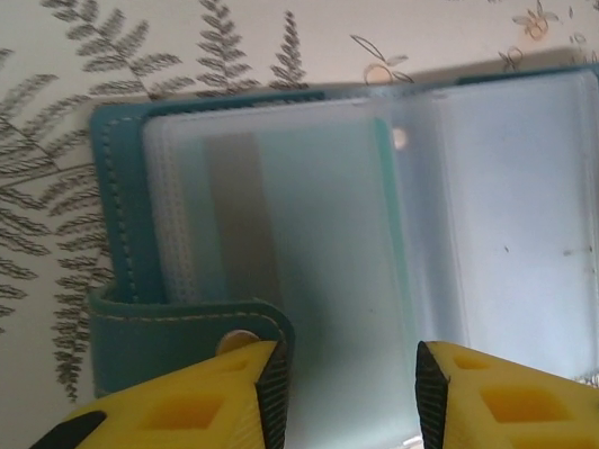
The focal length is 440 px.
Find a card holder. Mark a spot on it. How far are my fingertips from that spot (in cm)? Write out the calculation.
Where the fingertips would meet: at (353, 361), depth ≈ 9.4 cm
Card holder: at (394, 217), depth ≈ 11.8 cm
Ahead = object depth − fingertip depth = 11.8 − 9.4 = 2.4 cm
Right of the fingertips ≈ 1.2 cm
Down from the fingertips ≈ -3.0 cm
Straight-line distance = √(ahead² + right² + down²) = √(2.4² + 1.2² + (-3.0)²) = 4.0 cm
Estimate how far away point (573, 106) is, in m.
0.135
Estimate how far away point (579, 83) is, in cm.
13.5
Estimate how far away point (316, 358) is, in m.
0.109
